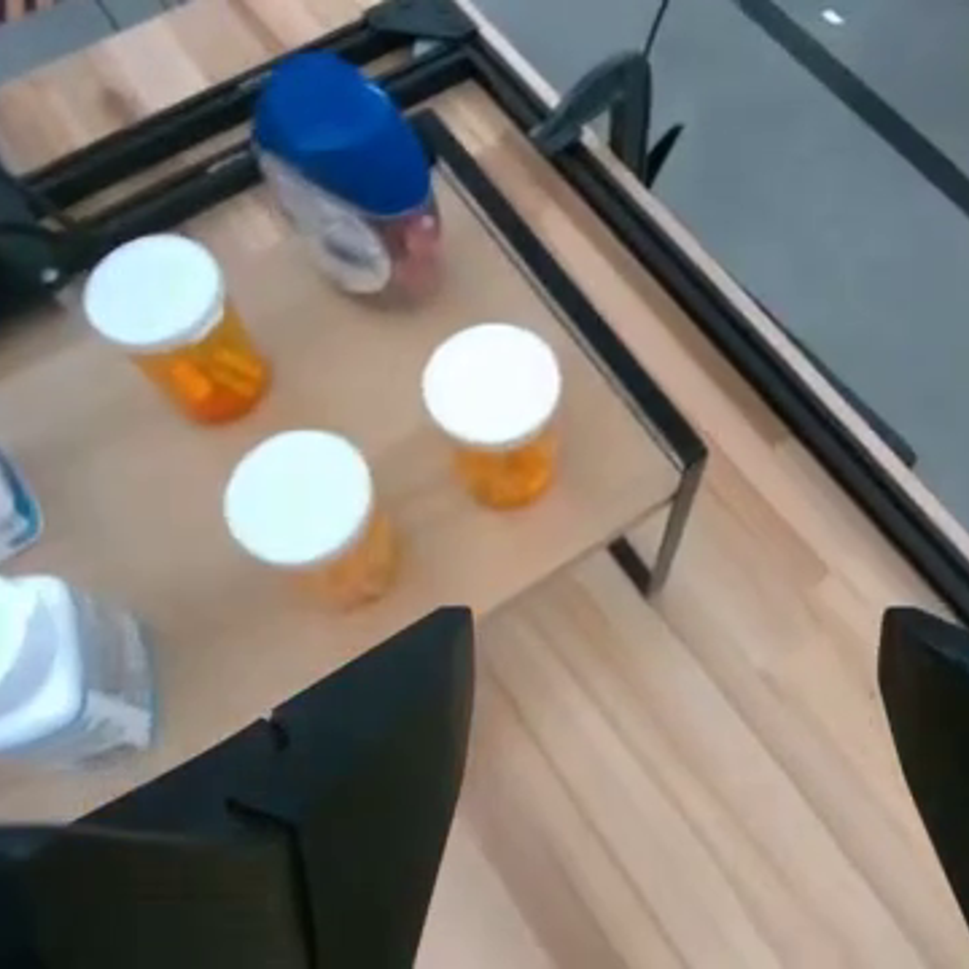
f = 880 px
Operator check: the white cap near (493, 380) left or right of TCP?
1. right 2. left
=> 2.
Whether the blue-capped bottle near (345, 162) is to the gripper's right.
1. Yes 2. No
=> 2.
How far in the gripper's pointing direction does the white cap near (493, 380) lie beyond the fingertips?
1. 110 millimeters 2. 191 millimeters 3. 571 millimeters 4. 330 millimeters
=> 2.
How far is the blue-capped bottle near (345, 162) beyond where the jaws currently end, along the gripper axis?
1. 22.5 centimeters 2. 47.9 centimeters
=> 1.
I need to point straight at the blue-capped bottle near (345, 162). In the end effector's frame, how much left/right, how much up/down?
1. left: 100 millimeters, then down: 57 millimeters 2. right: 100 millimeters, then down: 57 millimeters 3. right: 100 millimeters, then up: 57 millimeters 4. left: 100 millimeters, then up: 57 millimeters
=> 4.
